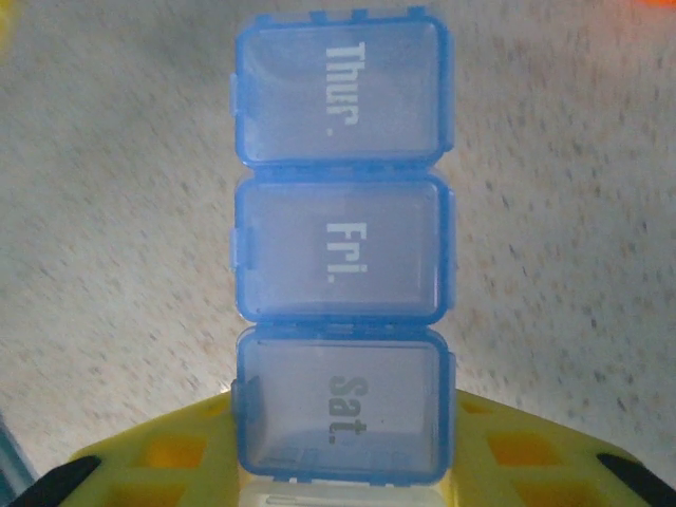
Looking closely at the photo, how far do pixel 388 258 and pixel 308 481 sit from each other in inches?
1.69

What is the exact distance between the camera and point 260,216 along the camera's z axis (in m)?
0.075

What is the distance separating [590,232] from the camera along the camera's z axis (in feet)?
0.576

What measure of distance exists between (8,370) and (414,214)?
31.8 centimetres

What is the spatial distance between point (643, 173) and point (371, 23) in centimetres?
16.0

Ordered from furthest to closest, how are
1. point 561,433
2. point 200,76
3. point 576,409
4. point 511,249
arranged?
point 200,76 → point 511,249 → point 576,409 → point 561,433

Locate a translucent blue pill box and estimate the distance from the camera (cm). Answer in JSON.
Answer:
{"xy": [338, 255], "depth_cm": 7.3}

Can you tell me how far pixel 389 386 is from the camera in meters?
0.072

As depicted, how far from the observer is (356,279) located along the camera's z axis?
0.072 metres

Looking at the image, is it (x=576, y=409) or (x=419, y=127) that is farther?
(x=576, y=409)

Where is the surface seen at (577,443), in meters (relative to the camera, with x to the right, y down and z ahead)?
(0.038, 0.030, 0.066)

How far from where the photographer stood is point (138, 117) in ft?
0.936

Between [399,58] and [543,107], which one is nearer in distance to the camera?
[399,58]

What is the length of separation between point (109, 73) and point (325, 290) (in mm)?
323

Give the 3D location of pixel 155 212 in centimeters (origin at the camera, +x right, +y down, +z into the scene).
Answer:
(-11.6, -2.8, 26.0)

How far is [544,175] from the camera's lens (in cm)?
18.7

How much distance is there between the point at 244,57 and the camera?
76 millimetres

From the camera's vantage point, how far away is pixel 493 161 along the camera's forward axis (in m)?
0.196
